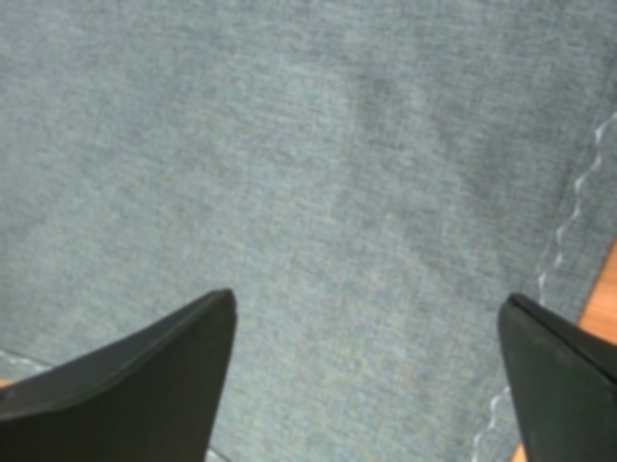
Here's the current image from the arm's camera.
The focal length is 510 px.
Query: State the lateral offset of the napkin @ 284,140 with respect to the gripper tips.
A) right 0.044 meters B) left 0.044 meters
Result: B)
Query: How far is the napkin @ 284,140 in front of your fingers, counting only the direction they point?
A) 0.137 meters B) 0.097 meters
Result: A)
